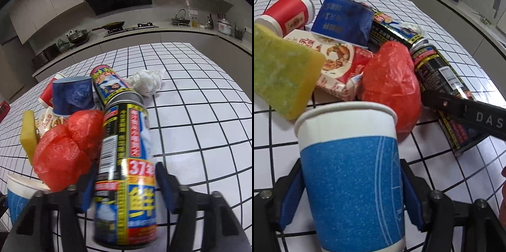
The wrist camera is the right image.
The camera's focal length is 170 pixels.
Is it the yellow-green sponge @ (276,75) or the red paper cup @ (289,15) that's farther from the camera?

the red paper cup

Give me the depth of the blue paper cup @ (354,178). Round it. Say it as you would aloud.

eight centimetres

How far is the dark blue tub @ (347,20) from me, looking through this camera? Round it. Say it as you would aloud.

sixteen centimetres

